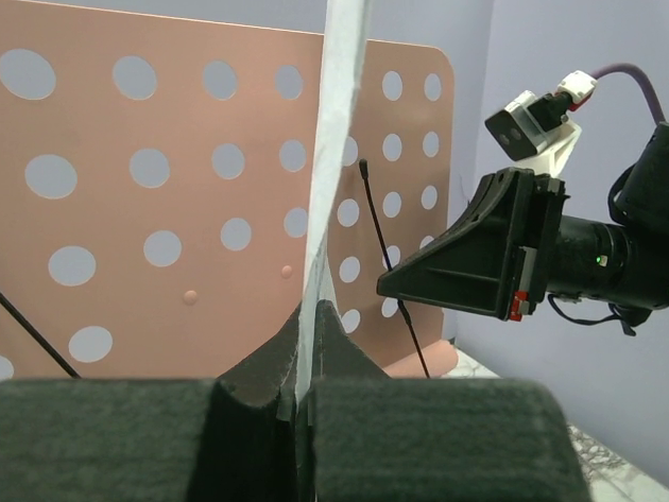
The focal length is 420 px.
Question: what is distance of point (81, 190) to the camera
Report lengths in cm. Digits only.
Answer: 19.6

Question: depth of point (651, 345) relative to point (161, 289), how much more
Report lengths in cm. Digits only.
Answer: 47.8

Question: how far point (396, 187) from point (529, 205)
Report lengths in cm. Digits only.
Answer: 9.8

